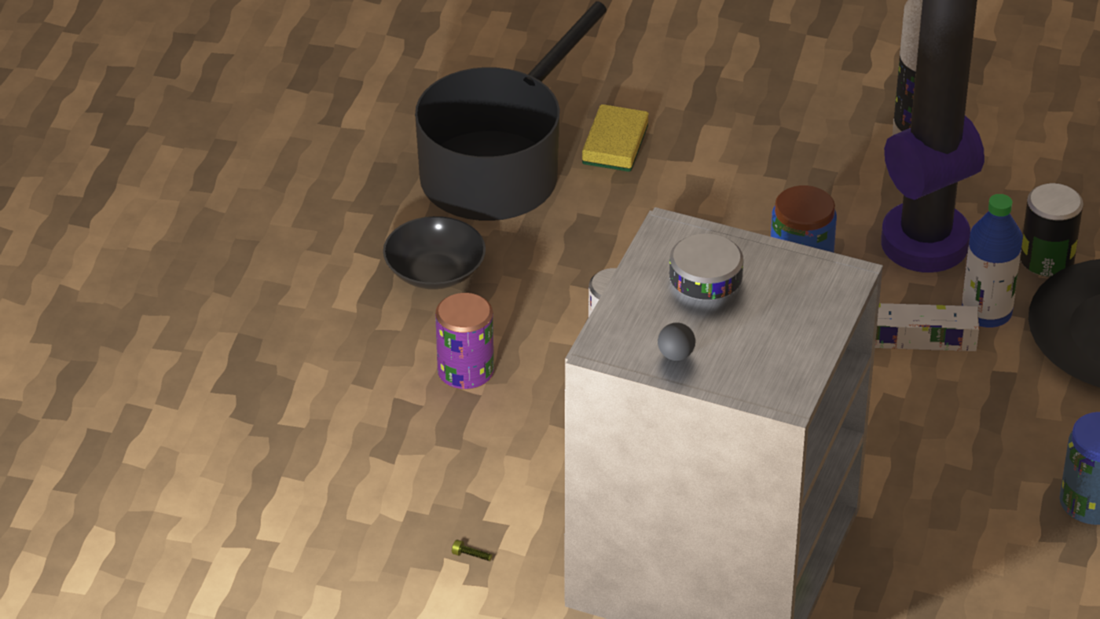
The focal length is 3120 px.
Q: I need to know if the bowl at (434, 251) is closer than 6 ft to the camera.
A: no
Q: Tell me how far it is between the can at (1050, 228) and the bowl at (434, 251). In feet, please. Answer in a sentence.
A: The straight-line distance between the can at (1050, 228) and the bowl at (434, 251) is 2.7 ft.
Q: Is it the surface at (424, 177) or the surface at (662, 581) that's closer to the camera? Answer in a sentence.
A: Of the surface at (424, 177) and the surface at (662, 581), the shallower in depth is the surface at (662, 581).
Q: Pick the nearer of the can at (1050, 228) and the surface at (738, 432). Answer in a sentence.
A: Out of the can at (1050, 228) and the surface at (738, 432), closest to the camera is the surface at (738, 432).
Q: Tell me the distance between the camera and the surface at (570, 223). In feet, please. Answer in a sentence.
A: From the lens, the surface at (570, 223) is about 14.1 ft away.
